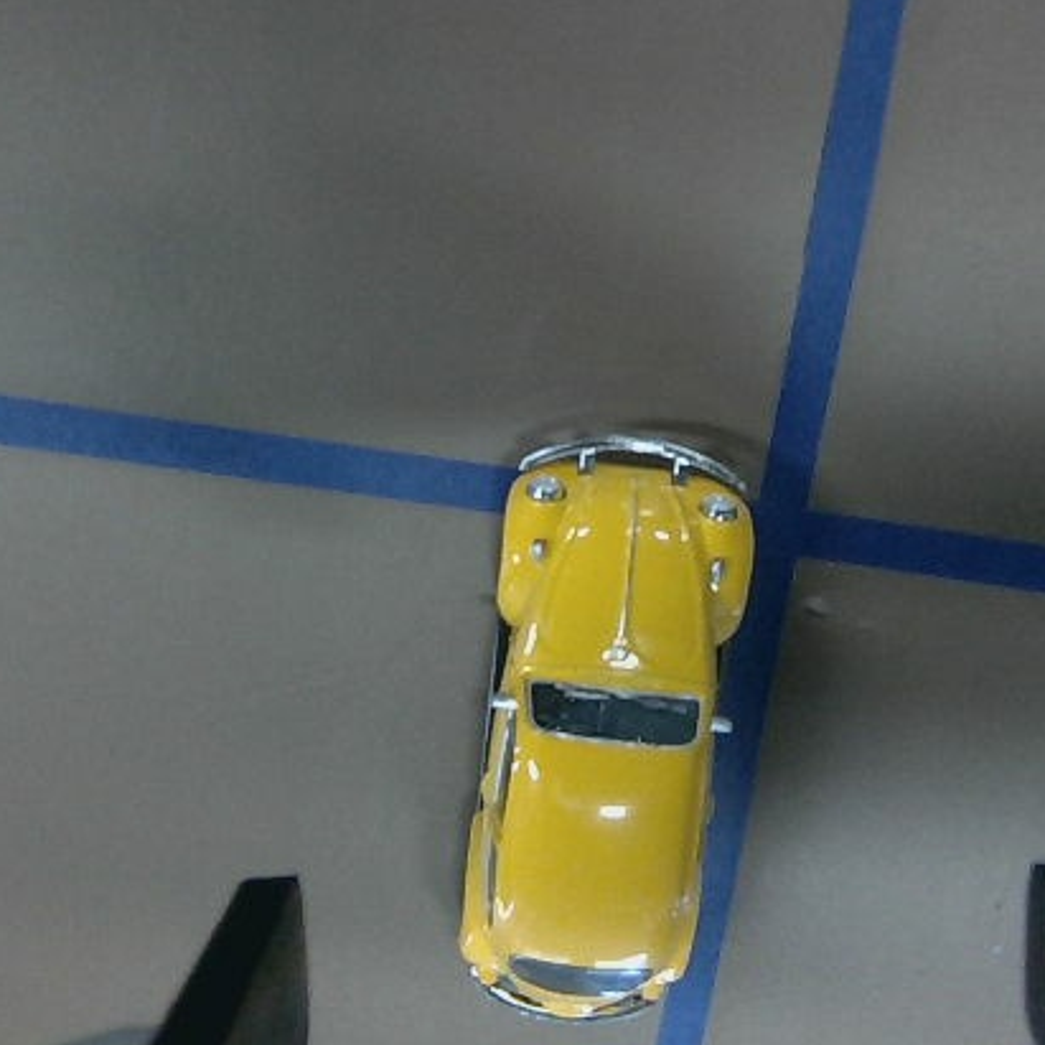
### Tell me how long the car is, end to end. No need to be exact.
4 inches.

